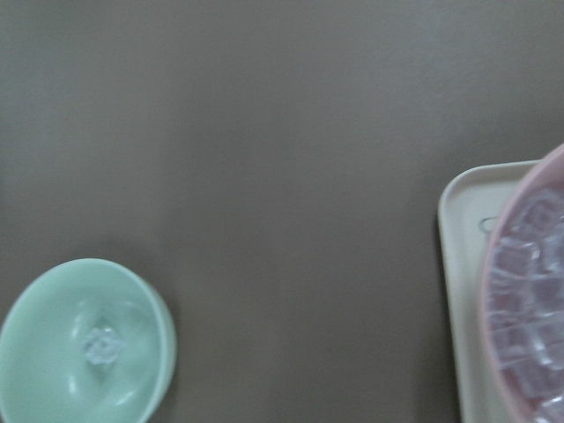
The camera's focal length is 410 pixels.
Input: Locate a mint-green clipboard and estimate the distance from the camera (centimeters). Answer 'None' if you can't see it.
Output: None
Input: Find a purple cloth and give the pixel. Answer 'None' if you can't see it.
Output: None
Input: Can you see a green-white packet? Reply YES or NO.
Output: NO.
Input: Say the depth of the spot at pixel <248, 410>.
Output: Around 30.0 centimetres.
